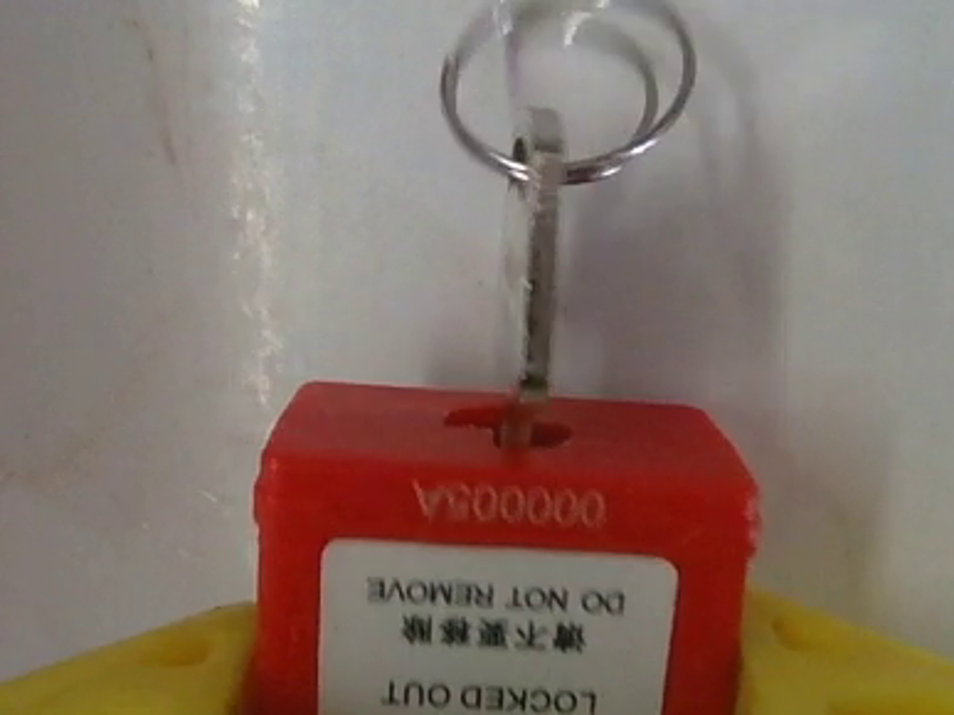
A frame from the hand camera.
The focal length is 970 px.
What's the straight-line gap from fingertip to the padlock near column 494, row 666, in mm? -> roughly 22 millimeters
